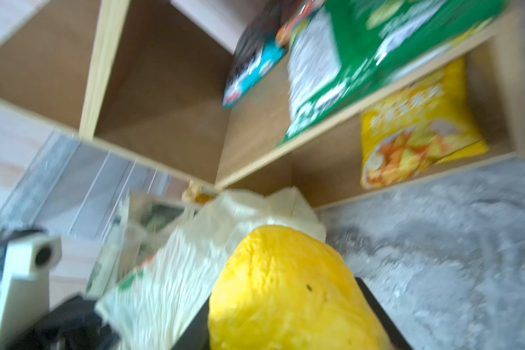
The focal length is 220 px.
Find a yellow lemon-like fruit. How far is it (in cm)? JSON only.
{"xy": [312, 312], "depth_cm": 5.6}
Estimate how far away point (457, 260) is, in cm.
21.9
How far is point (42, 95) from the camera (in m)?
0.21
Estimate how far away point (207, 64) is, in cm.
36.4
